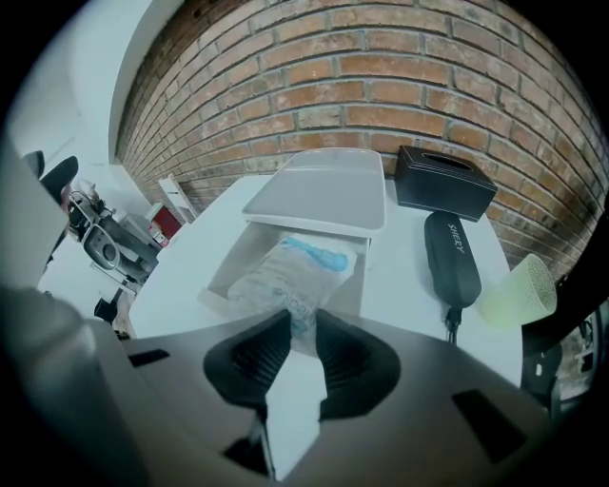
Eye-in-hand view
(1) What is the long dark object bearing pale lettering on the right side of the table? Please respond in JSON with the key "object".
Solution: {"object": "black case or pouch"}
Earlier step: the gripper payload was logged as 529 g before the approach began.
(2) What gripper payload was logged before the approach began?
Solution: 529 g
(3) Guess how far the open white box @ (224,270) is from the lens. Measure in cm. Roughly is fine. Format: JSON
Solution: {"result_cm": 16}
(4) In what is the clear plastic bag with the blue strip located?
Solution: In the open white box.
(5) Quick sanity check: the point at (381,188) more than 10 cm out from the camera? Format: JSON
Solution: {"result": true}
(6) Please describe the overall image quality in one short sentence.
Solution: The image is somewhat soft and hazy, with strong fisheye distortion and dark corners.
